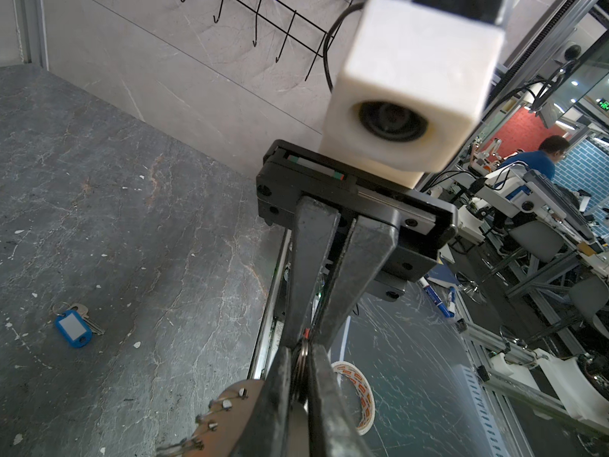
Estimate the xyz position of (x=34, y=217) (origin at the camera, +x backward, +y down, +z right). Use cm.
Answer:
(-36.8, -1.5, -39.9)

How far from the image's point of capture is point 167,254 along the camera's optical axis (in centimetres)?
43.4

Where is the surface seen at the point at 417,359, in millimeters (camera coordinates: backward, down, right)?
(-546, 252, 233)

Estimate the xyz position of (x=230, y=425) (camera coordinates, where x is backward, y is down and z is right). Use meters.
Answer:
(-0.096, 0.067, -0.027)

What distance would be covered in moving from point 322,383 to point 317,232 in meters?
0.054

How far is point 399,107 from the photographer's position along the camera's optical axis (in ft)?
0.202

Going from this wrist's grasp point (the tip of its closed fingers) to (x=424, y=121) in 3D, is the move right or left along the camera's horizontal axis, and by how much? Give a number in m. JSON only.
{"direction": "right", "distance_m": 0.031}

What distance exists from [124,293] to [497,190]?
0.861m

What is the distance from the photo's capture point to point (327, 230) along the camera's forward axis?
0.368 ft

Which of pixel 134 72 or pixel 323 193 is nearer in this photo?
pixel 323 193

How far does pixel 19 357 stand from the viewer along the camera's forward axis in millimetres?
274

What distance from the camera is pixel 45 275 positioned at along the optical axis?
13.00 inches

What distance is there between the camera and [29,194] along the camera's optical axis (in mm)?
387

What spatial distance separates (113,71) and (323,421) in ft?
2.853

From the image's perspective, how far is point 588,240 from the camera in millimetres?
461

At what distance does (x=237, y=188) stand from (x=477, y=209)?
1.074 metres

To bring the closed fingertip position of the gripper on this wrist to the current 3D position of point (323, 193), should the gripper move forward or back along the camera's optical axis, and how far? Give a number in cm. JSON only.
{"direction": "forward", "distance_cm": 2.2}

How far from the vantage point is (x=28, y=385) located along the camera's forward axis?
265 mm

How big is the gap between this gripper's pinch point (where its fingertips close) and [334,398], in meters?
0.027

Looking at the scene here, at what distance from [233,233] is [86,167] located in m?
0.293

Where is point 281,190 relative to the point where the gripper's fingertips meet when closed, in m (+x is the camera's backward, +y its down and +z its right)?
(-0.028, -0.064, -0.009)

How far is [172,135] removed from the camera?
0.721 meters

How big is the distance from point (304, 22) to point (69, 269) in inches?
23.76

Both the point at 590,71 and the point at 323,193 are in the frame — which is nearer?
the point at 323,193

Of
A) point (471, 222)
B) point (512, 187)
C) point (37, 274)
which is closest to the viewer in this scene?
point (37, 274)

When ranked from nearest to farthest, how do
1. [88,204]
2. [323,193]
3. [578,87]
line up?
[323,193] → [88,204] → [578,87]

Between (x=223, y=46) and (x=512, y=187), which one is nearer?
(x=223, y=46)
